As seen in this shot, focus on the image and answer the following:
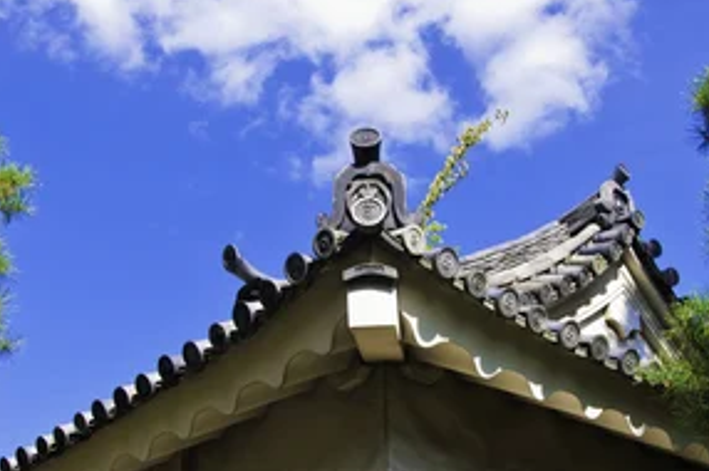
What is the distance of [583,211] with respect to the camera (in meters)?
8.37

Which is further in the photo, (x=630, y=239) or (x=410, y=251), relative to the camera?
(x=630, y=239)

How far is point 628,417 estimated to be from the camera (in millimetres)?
5245

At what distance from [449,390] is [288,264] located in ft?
4.48

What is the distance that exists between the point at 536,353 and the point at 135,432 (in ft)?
7.26

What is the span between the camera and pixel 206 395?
16.7 feet

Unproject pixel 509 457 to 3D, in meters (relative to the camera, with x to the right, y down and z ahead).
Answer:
(0.83, 1.18, 5.37)

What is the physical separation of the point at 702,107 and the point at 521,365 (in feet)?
7.38

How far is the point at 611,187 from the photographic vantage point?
321 inches

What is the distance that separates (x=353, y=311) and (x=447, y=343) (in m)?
0.56

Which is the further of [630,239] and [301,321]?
[630,239]

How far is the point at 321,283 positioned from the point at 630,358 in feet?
5.70

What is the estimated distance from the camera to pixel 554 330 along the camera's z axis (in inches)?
185

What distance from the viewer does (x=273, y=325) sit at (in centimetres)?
467

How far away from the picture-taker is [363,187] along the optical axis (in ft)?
13.6

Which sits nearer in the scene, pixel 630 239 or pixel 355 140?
pixel 355 140

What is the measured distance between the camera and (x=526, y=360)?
4814 mm

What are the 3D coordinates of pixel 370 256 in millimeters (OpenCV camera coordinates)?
(67, 90, 4211)

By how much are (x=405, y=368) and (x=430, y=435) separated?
37 centimetres

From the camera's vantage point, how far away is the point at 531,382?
481cm

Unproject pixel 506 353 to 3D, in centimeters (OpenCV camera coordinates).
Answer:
(71, 55, 474)
